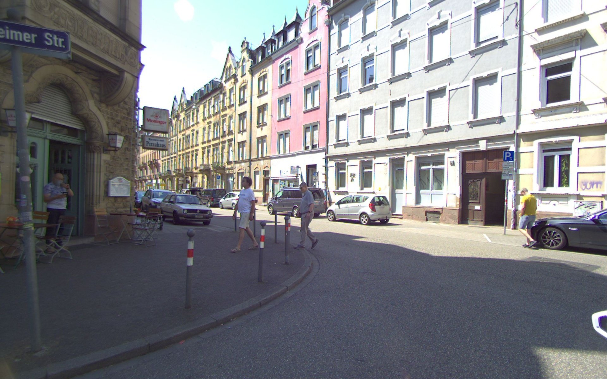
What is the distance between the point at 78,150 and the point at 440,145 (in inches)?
649

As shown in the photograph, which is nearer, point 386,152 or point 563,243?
point 563,243

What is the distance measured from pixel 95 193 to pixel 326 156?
1856 cm

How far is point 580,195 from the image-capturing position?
502 inches

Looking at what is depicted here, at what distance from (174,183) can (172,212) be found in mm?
50733

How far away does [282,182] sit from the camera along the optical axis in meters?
30.7

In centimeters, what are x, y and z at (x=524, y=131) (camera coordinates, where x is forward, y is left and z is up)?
(1429, -1003, 267)

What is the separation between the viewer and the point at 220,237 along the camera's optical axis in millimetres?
9572

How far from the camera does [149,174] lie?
7051 centimetres

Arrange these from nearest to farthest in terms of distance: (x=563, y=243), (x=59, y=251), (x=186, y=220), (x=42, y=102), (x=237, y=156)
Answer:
(x=59, y=251), (x=42, y=102), (x=563, y=243), (x=186, y=220), (x=237, y=156)

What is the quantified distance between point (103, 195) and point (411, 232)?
10.5m

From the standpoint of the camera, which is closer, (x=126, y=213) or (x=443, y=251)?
(x=443, y=251)

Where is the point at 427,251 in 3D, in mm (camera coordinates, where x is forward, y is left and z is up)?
(8117, -3175, -1494)

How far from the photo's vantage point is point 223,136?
42.2m

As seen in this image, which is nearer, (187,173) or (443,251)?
(443,251)

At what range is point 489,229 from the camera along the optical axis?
1358cm

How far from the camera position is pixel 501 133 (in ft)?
49.4

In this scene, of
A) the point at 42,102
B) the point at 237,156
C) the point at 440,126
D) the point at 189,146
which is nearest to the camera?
the point at 42,102

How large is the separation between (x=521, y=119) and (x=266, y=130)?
23572 millimetres

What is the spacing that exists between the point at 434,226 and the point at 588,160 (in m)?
6.38

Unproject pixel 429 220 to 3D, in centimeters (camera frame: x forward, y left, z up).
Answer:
(1731, -688, -153)

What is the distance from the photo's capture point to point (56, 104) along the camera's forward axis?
7571 mm

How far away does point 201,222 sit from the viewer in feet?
48.3
